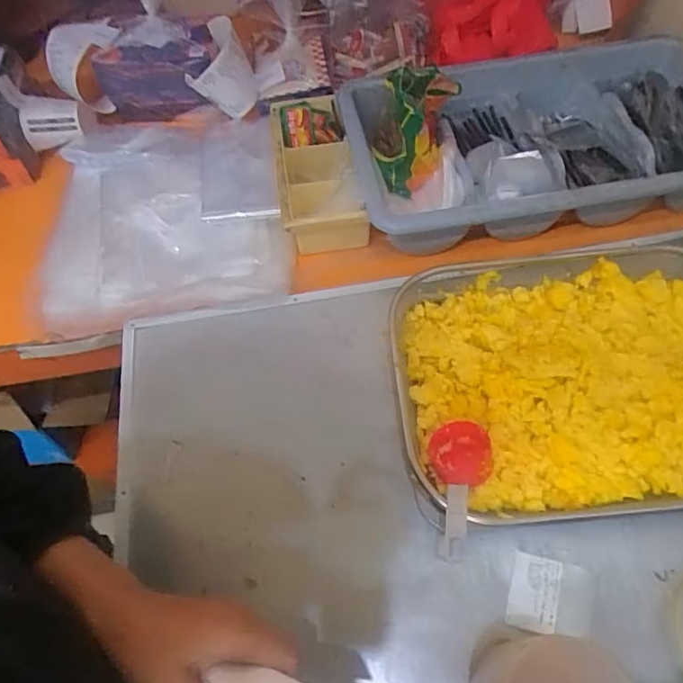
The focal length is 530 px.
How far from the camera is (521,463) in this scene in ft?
1.636

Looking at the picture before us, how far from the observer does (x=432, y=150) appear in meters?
0.685

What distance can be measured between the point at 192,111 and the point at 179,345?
15.82 inches

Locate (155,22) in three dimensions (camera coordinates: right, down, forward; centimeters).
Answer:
(-26.5, -45.4, 75.9)

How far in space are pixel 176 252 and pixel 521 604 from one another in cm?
55.4

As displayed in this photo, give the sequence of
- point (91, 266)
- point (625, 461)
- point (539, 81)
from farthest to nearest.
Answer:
point (539, 81)
point (91, 266)
point (625, 461)

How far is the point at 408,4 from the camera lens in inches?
32.69

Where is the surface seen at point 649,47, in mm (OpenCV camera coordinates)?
(426, -408, 731)

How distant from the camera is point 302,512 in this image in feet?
1.698

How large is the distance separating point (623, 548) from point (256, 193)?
1.879ft

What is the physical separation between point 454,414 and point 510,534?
0.120 metres

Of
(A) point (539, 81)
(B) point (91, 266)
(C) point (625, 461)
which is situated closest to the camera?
(C) point (625, 461)

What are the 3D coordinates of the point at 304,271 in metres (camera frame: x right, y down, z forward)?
(-0.049, -0.093, 0.708)

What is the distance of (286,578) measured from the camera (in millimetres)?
492

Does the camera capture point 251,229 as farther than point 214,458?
Yes

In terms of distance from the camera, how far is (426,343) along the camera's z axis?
1.834 feet

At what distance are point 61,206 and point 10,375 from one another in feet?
0.840

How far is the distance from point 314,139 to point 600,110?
40.6 cm

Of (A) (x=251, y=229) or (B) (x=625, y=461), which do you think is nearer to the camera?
(B) (x=625, y=461)

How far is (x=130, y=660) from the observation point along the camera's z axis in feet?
1.075

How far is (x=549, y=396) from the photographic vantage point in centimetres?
50.8

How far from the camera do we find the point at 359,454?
0.547 m

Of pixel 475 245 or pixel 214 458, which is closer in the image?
pixel 214 458
